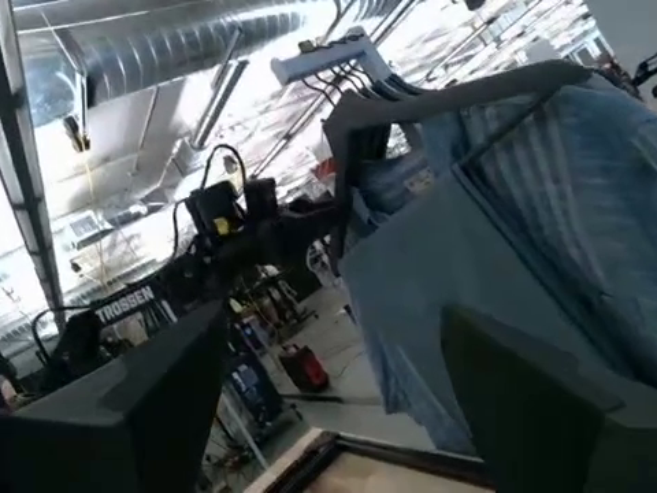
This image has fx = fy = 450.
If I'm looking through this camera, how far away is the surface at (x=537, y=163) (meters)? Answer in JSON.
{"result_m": 0.40}

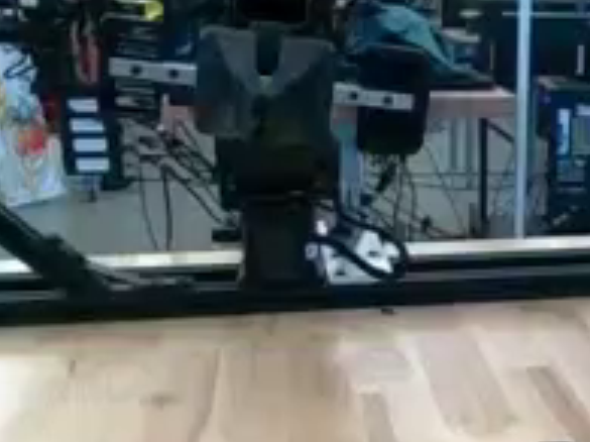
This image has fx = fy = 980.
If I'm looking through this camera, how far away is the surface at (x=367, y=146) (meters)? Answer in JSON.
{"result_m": 0.62}

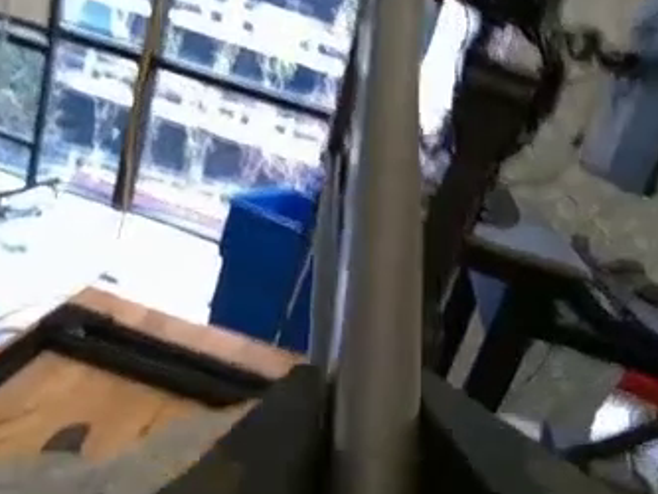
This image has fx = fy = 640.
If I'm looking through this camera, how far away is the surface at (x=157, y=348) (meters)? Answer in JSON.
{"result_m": 0.73}

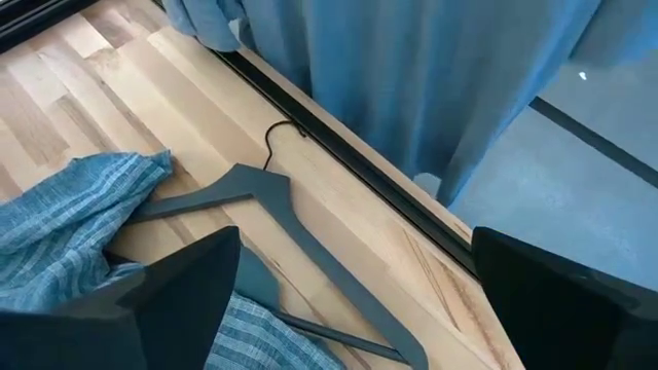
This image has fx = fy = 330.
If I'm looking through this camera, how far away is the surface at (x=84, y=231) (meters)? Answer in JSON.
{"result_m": 0.34}

